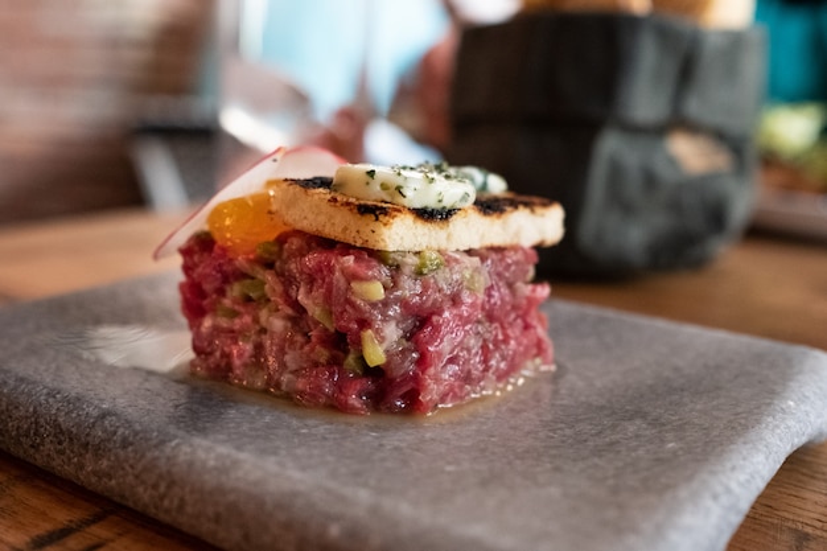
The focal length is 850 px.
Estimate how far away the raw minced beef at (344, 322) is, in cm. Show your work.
Edges: (182, 313), (551, 343)
True span ≈ 8.1 cm
Apparent span = √((551 − 182)² + (343 − 313)²) = 370 px
Depth = focal length × true span / apparent span = 850 × 8.1 / 370 = 18.6 cm
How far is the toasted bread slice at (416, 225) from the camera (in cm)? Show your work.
Edges: (273, 208), (564, 232)
True span ≈ 6.1 cm
Apparent span = √((564 − 273)² + (232 − 208)²) = 292 px
Depth = focal length × true span / apparent span = 850 × 6.1 / 292 = 17.8 cm
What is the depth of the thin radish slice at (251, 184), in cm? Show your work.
Edges: (153, 253), (343, 159)
True span ≈ 5.1 cm
Apparent span = √((343 − 153)² + (253 − 159)²) = 212 px
Depth = focal length × true span / apparent span = 850 × 5.1 / 212 = 20.4 cm
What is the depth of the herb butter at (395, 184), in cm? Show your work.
Edges: (331, 183), (476, 192)
True span ≈ 3.0 cm
Apparent span = √((476 − 331)² + (192 − 183)²) = 145 px
Depth = focal length × true span / apparent span = 850 × 3.0 / 145 = 17.6 cm
